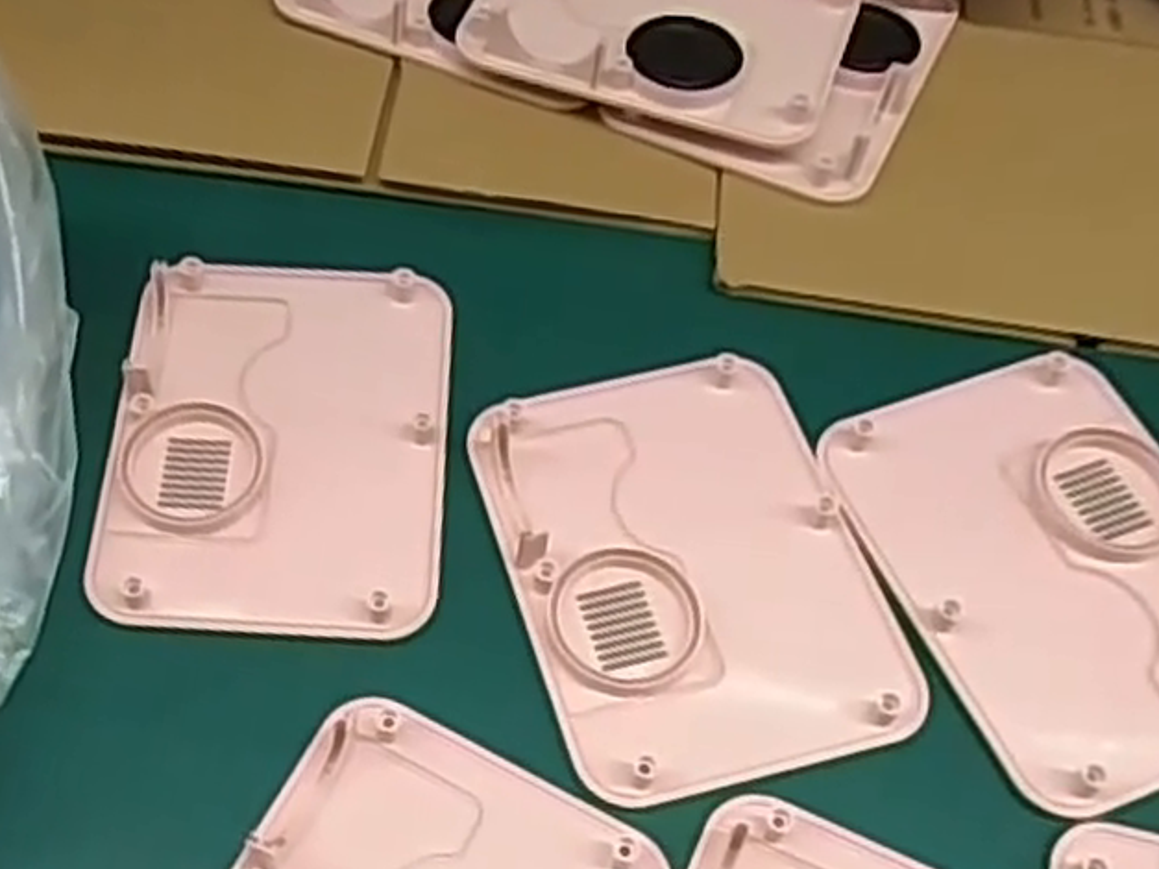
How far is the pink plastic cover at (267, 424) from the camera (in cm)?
40.4
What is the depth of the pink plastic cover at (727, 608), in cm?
38.3
